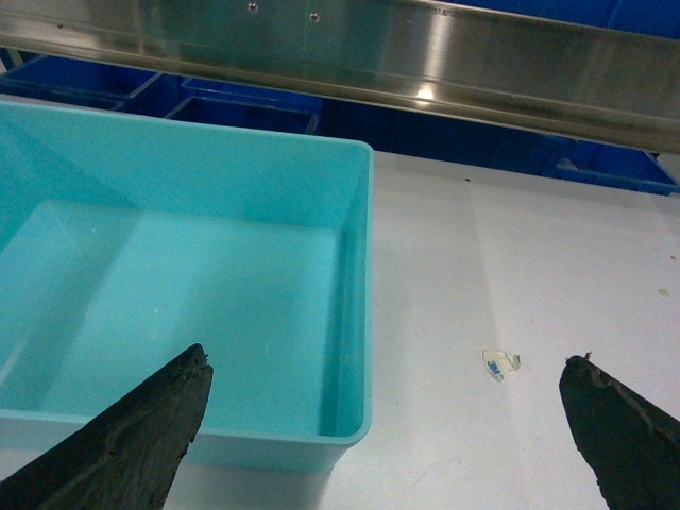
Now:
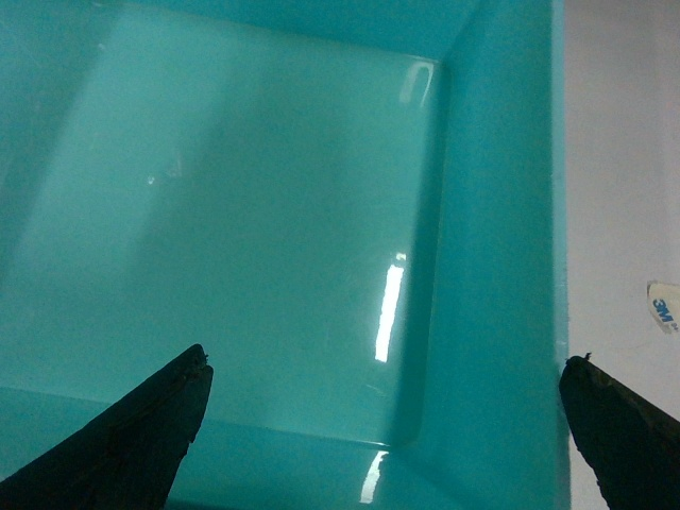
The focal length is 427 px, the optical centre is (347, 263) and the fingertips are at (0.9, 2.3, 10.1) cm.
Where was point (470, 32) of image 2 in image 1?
[350, 213]
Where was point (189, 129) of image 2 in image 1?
[184, 281]
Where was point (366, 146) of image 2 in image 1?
[297, 281]
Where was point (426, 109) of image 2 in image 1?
[332, 257]
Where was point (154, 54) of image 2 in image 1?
[161, 239]
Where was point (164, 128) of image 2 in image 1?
[166, 280]
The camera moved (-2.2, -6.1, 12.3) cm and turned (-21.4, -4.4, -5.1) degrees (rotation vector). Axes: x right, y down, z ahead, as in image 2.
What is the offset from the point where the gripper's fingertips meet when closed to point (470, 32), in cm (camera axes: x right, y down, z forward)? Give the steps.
In image 1: (350, 213)
Lens distortion: small
With the camera's turn undone = (350, 213) rotated by (21.4, 4.4, 5.1) degrees = (399, 37)
Parallax in x = 399 - 470 = -71 px
Pixels from centre = 399 - 347 = 52 px
Depth = (focal length × move right - pixels from centre × move ahead) / parallax = (427 × (-2.2) - 52 × 12.3) / (-71) = (-939.4 - 639.6) / (-71) = -1579 / (-71) = 22.2 cm
Right of the camera ≈ 6.5 cm
Down from the camera ≈ -12.1 cm
From the fingertips = (right, down, depth) - fingertips = (6.5, -12.1, 22.2) - (0.9, 2.3, 10.1) = (5.6, -14.4, 12.1) cm
Would the fingertips close on that exact spot? no
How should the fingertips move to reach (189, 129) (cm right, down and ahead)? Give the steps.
In image 1: (184, 281)
Lens distortion: small
With the camera's turn undone = (184, 281) rotated by (21.4, 4.4, 5.1) degrees = (218, 104)
Parallax in x = 218 - 189 = 29 px
Pixels from centre = 218 - 347 = -129 px
Depth = (focal length × move right - pixels from centre × move ahead) / parallax = (427 × (-2.2) - (-129) × 12.3) / 29 = (-939.4 - (-1586.7)) / 29 = 647.3 / 29 = 22.3 cm
Right of the camera = (x - centre x) × depth / focal length = (189 - 347) × 22.3 / 427 = -8.3 cm
Down from the camera = (y - centre y) × depth / focal length = (129 - 263) × 22.3 / 427 = -7.0 cm
From the fingertips = (right, down, depth) - fingertips = (-8.3, -7.0, 22.3) - (0.9, 2.3, 10.1) = (-9.2, -9.3, 12.2) cm
Would the fingertips close on that exact spot? no
